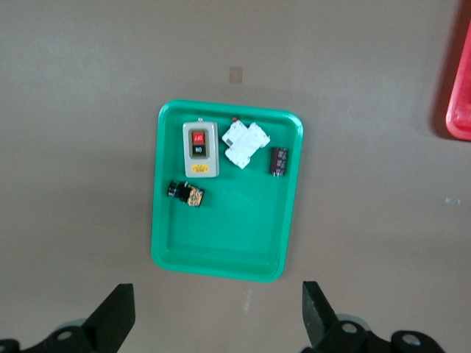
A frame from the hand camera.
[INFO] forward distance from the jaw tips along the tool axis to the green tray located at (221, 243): 41 cm
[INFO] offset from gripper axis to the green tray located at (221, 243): 2 cm left and 10 cm down
